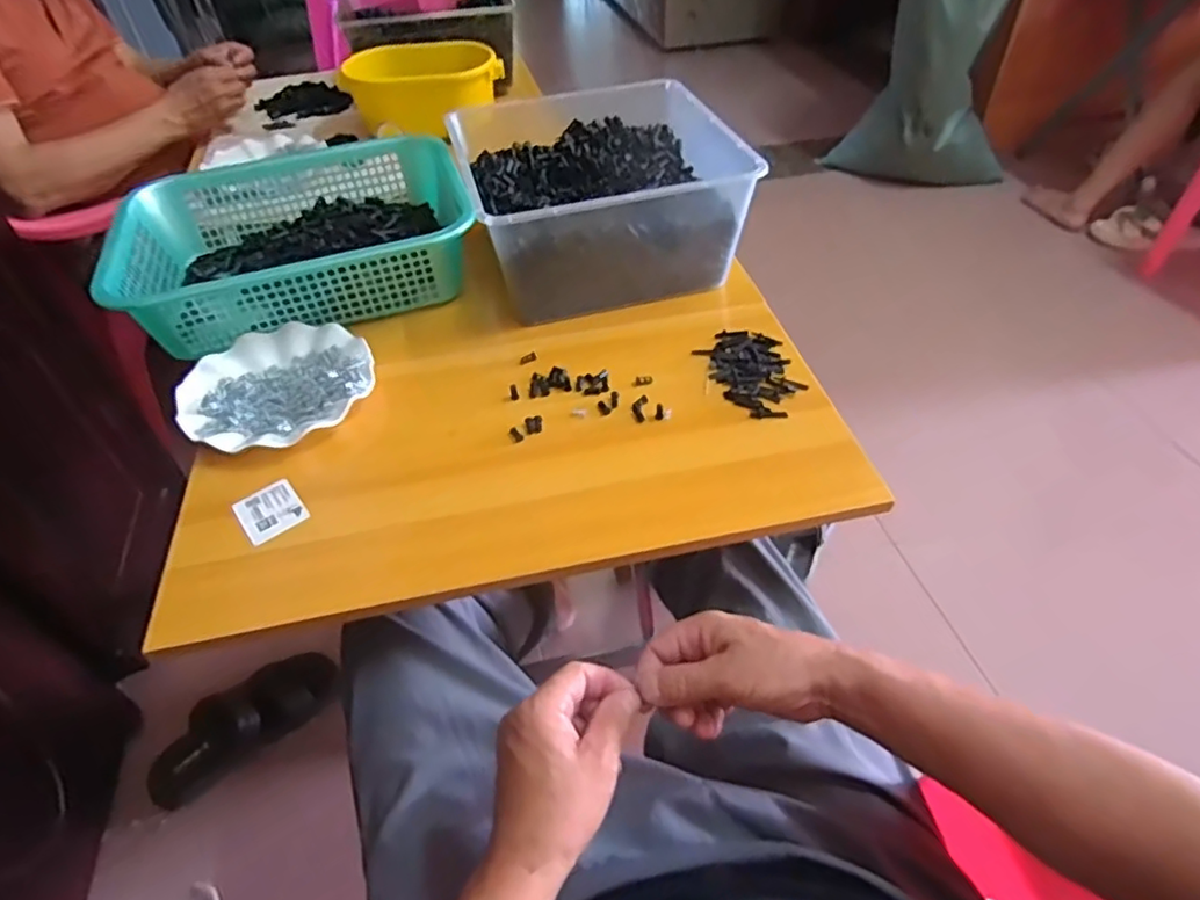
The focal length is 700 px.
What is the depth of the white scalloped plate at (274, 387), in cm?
71.1
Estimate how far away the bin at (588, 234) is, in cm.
83.3
